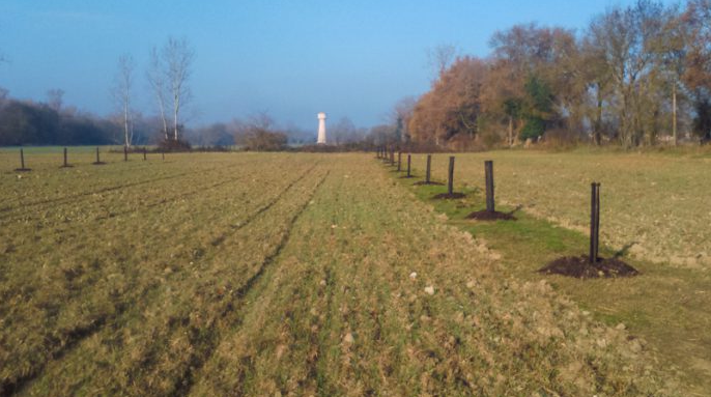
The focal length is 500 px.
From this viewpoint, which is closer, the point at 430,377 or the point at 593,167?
the point at 430,377

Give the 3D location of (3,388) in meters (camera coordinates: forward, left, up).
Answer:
(3.42, 2.45, -1.32)

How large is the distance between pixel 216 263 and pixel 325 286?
190 cm

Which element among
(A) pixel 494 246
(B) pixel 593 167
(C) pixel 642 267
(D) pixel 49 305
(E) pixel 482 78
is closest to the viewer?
(D) pixel 49 305

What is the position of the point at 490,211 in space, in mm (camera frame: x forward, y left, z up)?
(10949, -2959, -296)

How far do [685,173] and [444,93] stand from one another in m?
50.8

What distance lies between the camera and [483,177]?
22.8m

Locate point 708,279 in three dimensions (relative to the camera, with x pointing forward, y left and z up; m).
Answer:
(5.96, -4.18, -0.96)

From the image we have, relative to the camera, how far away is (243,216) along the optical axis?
11.2 m

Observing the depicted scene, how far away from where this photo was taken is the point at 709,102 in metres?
39.7

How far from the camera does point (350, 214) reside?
1171 centimetres

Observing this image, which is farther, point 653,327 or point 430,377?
point 653,327

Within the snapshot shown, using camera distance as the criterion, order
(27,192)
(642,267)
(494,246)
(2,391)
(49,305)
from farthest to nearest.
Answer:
(27,192) → (494,246) → (642,267) → (49,305) → (2,391)

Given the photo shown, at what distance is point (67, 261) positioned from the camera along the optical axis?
6.78 meters

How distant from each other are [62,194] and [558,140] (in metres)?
50.7

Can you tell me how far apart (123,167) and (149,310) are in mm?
28314

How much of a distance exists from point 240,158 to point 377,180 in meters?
29.5

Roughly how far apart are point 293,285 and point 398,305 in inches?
54.2

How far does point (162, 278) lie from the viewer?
20.3ft

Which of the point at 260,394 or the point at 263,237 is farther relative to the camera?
the point at 263,237

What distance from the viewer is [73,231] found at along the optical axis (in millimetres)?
9053

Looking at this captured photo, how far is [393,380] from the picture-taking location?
359 cm

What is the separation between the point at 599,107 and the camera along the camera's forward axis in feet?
158
